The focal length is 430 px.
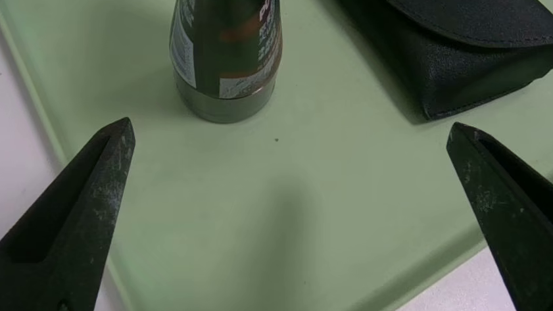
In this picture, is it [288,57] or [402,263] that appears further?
[288,57]

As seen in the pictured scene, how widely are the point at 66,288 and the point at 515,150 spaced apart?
0.209 metres

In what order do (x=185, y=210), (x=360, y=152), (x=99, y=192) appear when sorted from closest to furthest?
(x=99, y=192) < (x=185, y=210) < (x=360, y=152)

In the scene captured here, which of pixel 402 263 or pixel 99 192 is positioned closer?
pixel 99 192

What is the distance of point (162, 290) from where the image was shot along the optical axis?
0.169 meters

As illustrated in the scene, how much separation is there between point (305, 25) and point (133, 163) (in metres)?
0.114

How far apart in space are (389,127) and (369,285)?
7.5 centimetres

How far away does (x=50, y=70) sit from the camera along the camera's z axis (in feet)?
0.645

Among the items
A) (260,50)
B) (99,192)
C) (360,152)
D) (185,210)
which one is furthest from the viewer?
(360,152)

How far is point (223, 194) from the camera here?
18.6 cm

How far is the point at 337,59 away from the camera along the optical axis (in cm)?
21.9

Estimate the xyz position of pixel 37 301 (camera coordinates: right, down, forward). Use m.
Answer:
(-0.038, 0.023, 0.065)

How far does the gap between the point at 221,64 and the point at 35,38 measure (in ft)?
0.393

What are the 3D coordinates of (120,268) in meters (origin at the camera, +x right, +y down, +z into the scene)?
(-0.063, 0.046, 0.170)

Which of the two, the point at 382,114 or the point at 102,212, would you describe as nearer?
the point at 102,212

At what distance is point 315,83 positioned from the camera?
0.698 feet

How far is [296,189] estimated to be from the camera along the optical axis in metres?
0.192

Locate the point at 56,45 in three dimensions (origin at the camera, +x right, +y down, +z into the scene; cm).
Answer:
(-10.8, -5.4, 20.2)

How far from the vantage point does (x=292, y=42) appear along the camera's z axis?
0.720ft

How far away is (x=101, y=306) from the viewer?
0.166 m

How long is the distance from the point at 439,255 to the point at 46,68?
7.90 inches

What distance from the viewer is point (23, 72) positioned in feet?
0.618

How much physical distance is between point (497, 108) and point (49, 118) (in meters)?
0.219
